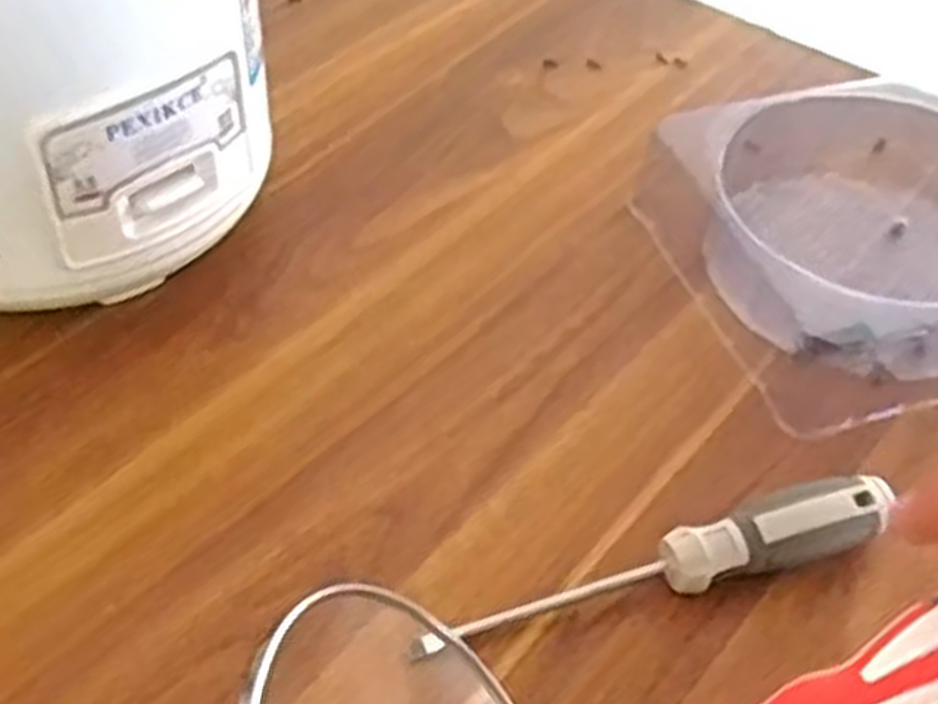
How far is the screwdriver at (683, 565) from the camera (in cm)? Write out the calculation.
Edge pixels: (452, 630), (895, 495)
Real span parallel to the image plane: about 16.5 cm
Span in pixels = sqrt((895 - 452)^2 + (630 - 495)^2) = 463 px
Focal length: about 1140 px
Depth = focal length * real span / span in pixels = 1140 * 16.5 / 463 = 40.6 cm
